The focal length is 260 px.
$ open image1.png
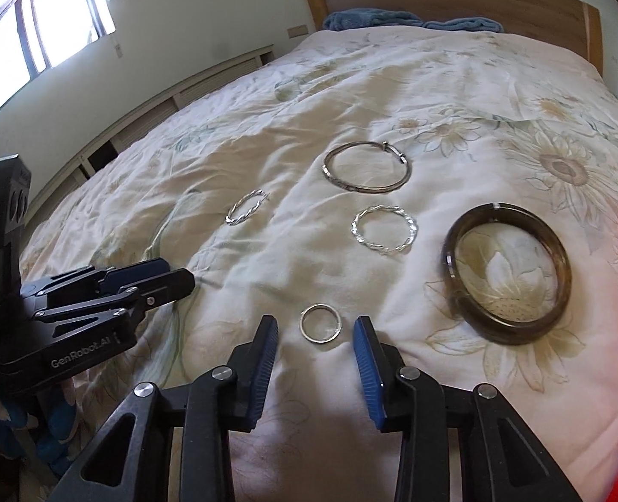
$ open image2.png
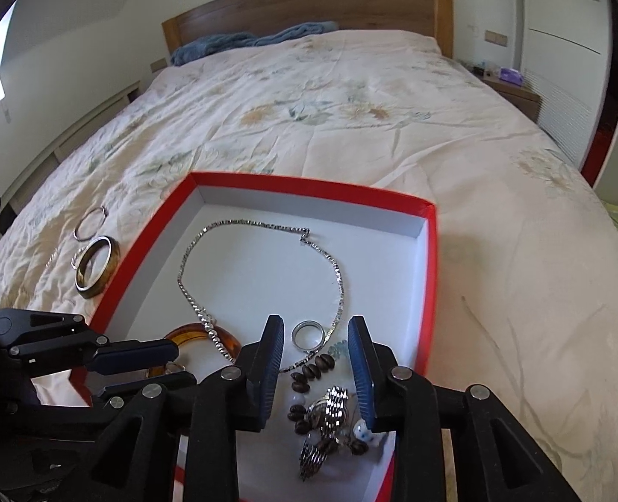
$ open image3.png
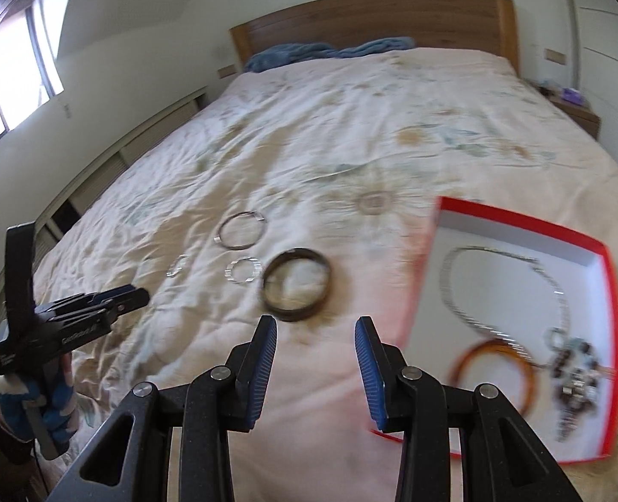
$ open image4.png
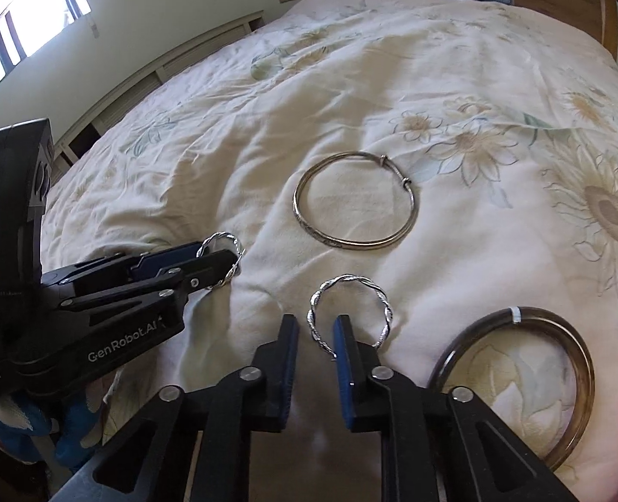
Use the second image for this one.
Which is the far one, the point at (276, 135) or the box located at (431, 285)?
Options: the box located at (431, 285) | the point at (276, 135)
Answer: the point at (276, 135)
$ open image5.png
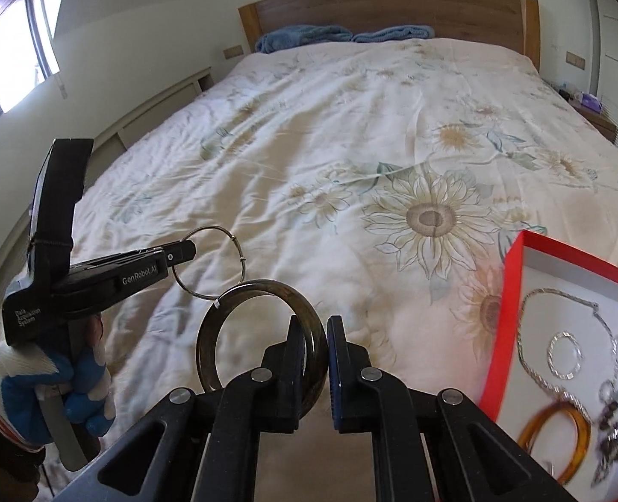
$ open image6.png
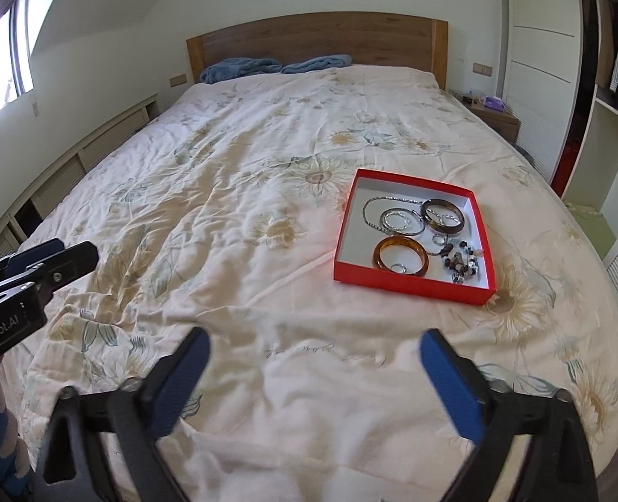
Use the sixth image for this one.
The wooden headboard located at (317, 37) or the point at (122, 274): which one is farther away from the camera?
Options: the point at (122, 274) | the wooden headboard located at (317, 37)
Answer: the wooden headboard located at (317, 37)
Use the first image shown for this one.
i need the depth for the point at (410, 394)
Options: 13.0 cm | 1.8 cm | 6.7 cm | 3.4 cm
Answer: 6.7 cm
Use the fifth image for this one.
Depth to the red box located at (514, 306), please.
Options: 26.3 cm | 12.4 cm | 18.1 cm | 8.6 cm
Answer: 12.4 cm
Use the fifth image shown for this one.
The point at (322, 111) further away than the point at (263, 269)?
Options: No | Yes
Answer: Yes
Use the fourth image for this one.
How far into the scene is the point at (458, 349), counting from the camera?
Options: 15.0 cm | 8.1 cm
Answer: 8.1 cm
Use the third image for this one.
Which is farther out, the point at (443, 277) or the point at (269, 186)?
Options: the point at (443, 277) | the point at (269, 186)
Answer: the point at (269, 186)
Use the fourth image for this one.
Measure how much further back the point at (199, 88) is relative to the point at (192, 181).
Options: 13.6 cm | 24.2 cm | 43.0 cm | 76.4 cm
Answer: 24.2 cm
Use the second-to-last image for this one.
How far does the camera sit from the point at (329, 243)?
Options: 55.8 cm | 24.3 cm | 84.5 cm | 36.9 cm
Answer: 24.3 cm
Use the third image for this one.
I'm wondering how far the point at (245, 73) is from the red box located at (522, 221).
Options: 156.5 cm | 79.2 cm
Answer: 156.5 cm
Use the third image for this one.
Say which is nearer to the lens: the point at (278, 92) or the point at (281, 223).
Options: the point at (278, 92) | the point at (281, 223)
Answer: the point at (281, 223)
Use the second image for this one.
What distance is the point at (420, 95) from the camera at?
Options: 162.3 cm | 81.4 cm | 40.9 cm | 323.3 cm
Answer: 40.9 cm
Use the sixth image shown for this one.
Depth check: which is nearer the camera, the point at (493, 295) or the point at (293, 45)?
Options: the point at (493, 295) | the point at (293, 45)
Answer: the point at (493, 295)
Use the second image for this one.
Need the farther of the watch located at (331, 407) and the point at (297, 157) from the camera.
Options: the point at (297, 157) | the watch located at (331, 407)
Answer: the point at (297, 157)
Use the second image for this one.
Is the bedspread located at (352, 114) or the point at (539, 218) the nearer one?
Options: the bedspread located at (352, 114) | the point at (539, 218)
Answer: the point at (539, 218)
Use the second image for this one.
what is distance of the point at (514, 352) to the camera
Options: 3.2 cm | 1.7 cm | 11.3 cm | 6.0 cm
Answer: 11.3 cm
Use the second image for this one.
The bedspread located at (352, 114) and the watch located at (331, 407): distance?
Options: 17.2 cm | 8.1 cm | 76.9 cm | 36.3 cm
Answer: 36.3 cm
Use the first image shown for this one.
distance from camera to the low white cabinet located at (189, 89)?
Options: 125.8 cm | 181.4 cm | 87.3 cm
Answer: 125.8 cm
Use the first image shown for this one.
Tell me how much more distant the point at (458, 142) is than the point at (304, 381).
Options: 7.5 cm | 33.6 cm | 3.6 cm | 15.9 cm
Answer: 7.5 cm
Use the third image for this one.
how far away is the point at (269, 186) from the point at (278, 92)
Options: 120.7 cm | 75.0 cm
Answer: 75.0 cm
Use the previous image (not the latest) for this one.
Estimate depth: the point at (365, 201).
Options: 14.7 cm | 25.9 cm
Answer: 25.9 cm
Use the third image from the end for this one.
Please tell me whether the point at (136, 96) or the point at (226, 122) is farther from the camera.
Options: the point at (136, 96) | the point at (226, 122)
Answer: the point at (136, 96)
